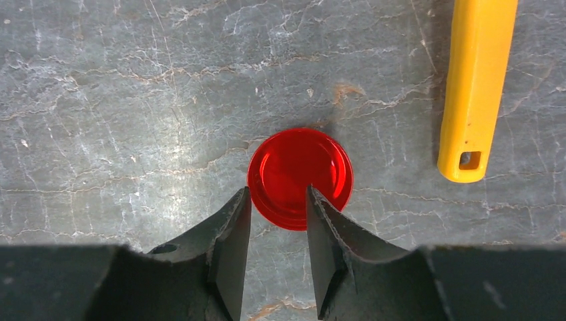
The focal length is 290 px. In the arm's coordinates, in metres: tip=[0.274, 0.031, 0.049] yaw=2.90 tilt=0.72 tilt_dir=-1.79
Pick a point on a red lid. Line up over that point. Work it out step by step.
Red lid: at (300, 160)
Where the gripper would land: (280, 178)
Offset right in the picture ≈ 0.013 m
Offset up in the picture ≈ 0.011 m
Picture right, in the arm's axes = (cos(yaw), sin(yaw)) = (cos(2.90), sin(2.90)) = (-0.971, 0.239)
Picture up, in the arm's axes = (-sin(yaw), cos(yaw)) = (-0.239, -0.971)
Move = offset right × picture right + offset up × picture up = 0.013 × (-0.971, 0.239) + 0.011 × (-0.239, -0.971) = (-0.015, -0.008) m
Goal = tip + move = (0.274, 0.031) + (-0.015, -0.008) = (0.259, 0.023) m
Distance to move = √((-0.015)² + (-0.008)²) = 0.017 m
Lined up before moving (within 0.02 m)? 0.017 < 0.02, so yes
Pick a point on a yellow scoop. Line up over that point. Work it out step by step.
Yellow scoop: at (484, 17)
Where the gripper would land: (280, 178)
Offset right in the picture ≈ 0.098 m
Offset up in the picture ≈ 0.086 m
Picture right, in the arm's axes = (cos(yaw), sin(yaw)) = (cos(2.90), sin(2.90)) = (-0.971, 0.239)
Picture up, in the arm's axes = (-sin(yaw), cos(yaw)) = (-0.239, -0.971)
Move = offset right × picture right + offset up × picture up = 0.098 × (-0.971, 0.239) + 0.086 × (-0.239, -0.971) = (-0.116, -0.060) m
Goal = tip + move = (0.274, 0.031) + (-0.116, -0.060) = (0.158, -0.029) m
Distance to move = √((-0.116)² + (-0.060)²) = 0.131 m
Lined up before moving (within 0.02 m)? 0.131 ≥ 0.02, so no
